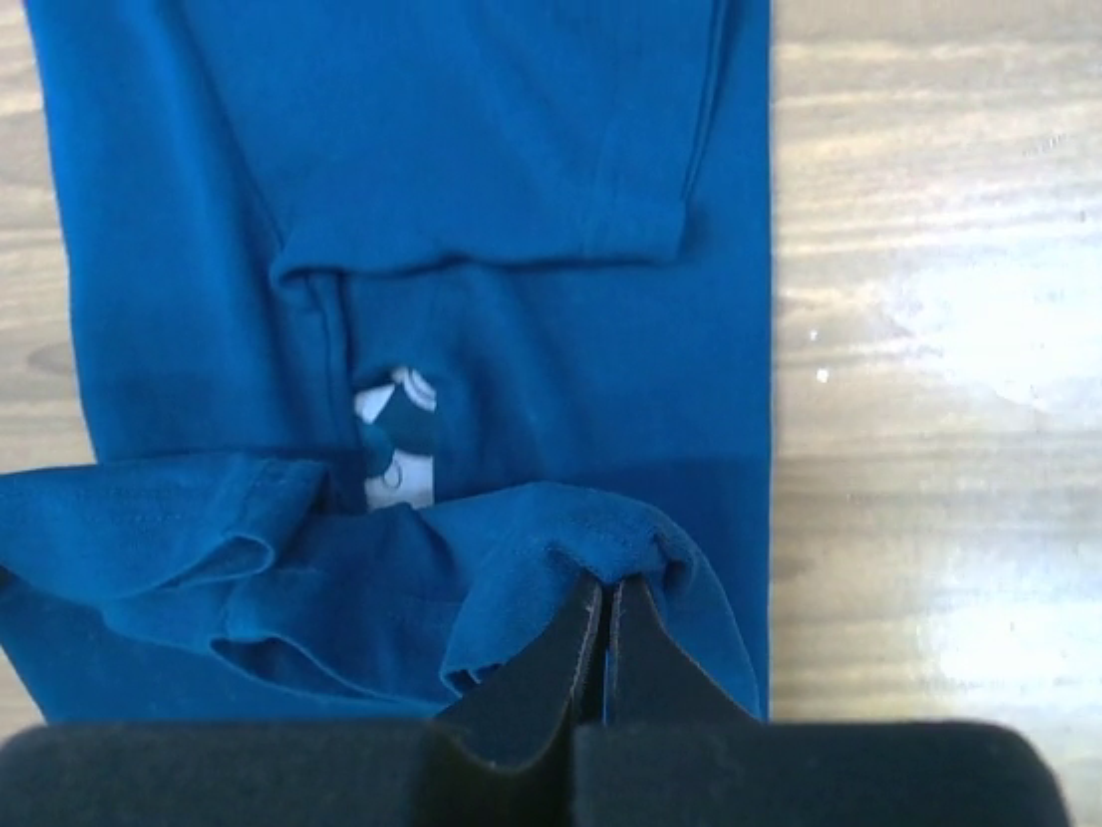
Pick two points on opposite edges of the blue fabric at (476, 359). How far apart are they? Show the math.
Physical span: about 20.7 cm
Opposite edges: (78, 359), (768, 359)
Span in pixels = 768 - 78 = 690 px
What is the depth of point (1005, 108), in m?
0.192
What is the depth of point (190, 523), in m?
0.172
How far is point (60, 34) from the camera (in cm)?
22.8
